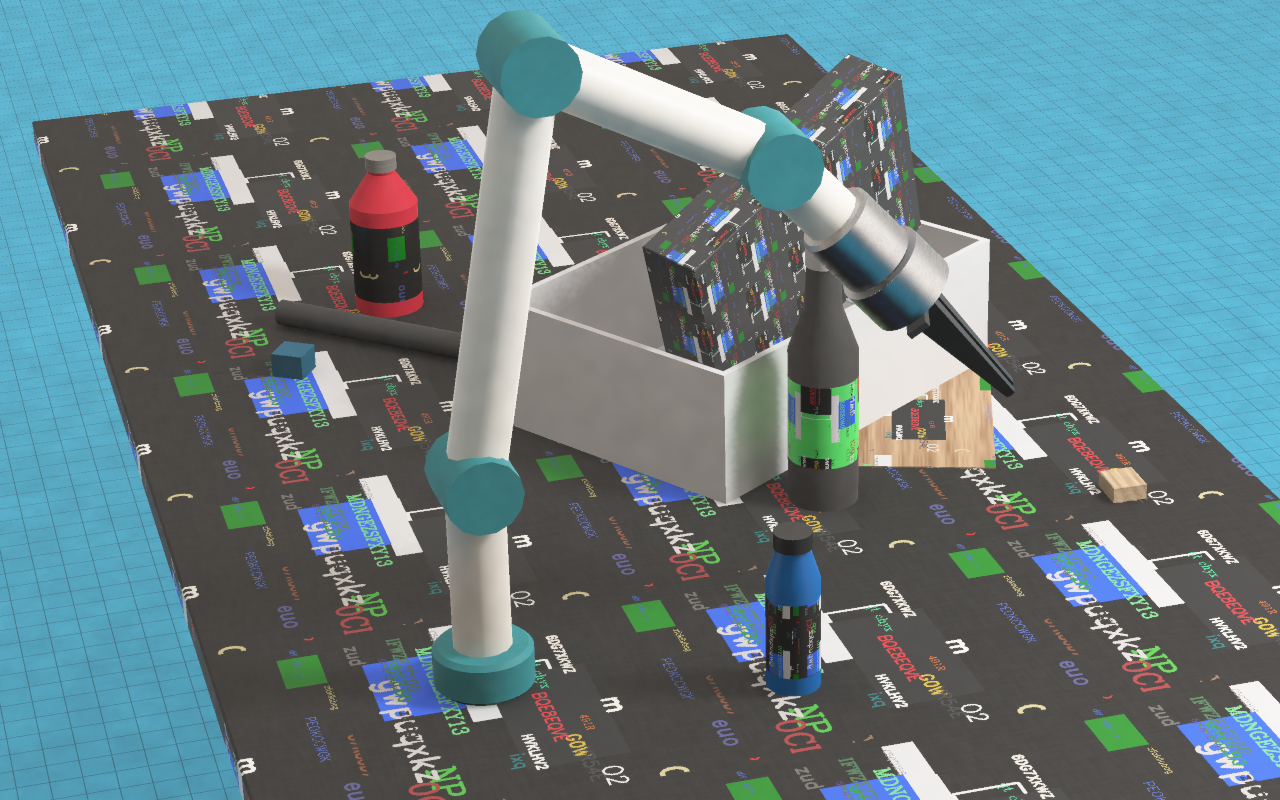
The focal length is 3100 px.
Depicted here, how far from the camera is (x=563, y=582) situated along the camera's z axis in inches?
99.16

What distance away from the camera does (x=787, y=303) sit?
8.888 ft

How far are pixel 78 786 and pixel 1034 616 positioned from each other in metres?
1.77

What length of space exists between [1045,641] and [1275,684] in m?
0.18

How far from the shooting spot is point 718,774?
224.9cm

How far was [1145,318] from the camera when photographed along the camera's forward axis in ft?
16.69

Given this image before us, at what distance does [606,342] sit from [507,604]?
0.39 metres

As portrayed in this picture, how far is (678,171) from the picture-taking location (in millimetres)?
3355

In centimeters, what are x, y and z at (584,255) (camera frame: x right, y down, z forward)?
(-5.6, -14.7, 314.6)

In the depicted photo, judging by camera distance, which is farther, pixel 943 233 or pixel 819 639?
pixel 943 233

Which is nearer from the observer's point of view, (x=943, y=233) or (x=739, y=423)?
(x=739, y=423)

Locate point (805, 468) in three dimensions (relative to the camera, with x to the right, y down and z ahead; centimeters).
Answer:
(13.9, 5.8, 260.8)

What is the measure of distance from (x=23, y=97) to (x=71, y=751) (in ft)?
8.38

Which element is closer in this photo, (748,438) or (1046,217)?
(748,438)

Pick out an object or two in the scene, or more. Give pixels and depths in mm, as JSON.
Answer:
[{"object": "block", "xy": [293, 360], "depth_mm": 2882}]

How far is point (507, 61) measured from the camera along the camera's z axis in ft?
7.03

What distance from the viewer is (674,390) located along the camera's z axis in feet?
8.63

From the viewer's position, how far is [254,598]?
2507 mm
